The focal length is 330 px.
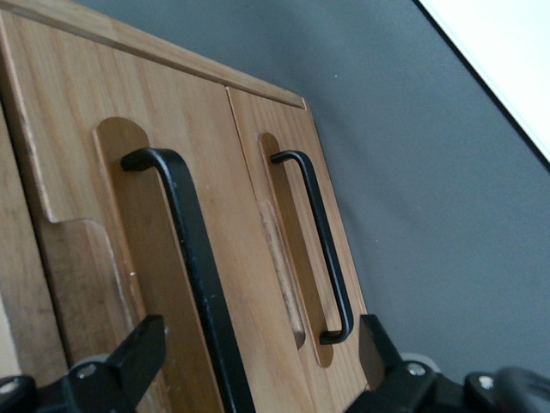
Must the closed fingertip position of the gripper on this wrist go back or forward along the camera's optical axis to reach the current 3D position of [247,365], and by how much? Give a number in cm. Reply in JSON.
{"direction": "forward", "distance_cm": 5.2}

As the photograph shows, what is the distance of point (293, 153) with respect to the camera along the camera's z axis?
0.287 m

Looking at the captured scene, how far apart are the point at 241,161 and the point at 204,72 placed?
6.9 cm

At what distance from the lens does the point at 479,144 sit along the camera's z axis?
323mm

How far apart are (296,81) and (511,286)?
0.325 meters

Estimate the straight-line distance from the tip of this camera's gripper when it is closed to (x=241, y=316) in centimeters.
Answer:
6.3

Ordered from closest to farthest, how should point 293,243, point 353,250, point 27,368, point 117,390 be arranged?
1. point 117,390
2. point 27,368
3. point 293,243
4. point 353,250

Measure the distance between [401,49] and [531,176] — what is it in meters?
0.179

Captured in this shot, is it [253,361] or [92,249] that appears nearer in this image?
[92,249]

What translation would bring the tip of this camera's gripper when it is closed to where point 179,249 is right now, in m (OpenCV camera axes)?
(-0.043, -0.030, 0.021)

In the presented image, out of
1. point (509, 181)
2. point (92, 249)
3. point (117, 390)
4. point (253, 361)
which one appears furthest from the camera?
point (509, 181)

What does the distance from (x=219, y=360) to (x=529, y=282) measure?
319 millimetres

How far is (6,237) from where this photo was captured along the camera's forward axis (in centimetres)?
11.8

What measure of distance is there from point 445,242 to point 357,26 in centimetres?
25.5

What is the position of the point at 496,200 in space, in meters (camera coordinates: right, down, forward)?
(0.213, -0.007, 0.322)

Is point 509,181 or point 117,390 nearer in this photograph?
point 117,390

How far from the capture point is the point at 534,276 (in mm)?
315

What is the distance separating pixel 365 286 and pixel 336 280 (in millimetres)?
144

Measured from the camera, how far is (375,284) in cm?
39.4

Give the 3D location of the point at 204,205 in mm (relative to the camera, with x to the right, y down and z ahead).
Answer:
(-47, -1, 207)

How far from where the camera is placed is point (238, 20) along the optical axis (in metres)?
0.439

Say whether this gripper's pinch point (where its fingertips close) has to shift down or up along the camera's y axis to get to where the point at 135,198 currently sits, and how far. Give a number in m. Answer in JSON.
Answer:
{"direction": "up", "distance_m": 0.058}

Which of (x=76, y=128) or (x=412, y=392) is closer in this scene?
(x=412, y=392)

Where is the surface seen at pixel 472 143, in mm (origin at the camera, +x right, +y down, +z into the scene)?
(192, -63, 326)

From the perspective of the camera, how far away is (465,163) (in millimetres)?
331

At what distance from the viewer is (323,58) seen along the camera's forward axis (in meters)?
0.389

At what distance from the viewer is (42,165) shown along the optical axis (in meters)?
0.132
